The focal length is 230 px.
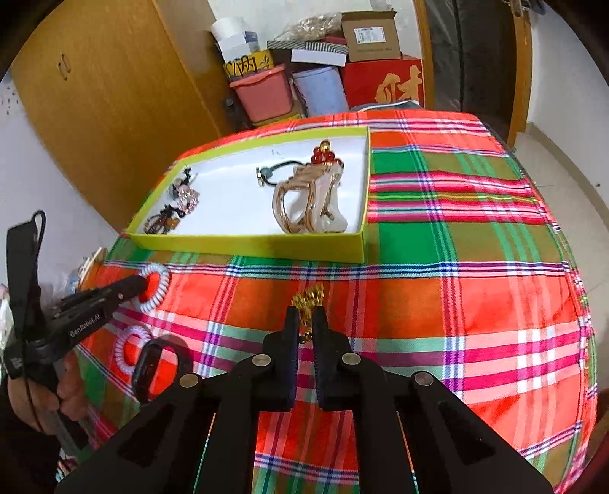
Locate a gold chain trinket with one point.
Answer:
[309, 295]

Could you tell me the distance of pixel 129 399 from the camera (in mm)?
139

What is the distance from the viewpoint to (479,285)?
12.7cm

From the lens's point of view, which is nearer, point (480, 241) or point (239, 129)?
point (480, 241)

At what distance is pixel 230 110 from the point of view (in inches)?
27.94

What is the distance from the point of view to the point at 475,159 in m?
0.195

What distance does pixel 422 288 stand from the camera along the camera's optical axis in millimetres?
140

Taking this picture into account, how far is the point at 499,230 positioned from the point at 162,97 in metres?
0.836

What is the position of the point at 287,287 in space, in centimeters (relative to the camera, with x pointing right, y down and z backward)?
(-1.1, 2.3, -17.0)

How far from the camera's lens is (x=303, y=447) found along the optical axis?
10.2 cm

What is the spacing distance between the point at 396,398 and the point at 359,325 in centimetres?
7.8

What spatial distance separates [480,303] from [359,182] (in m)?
0.151

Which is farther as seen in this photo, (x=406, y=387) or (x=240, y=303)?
(x=240, y=303)

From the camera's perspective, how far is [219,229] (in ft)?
0.743

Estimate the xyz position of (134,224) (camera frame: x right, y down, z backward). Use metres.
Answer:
(-0.219, -0.041, -0.245)

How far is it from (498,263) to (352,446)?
0.158 meters

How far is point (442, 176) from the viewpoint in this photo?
0.190m

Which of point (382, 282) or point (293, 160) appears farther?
point (293, 160)
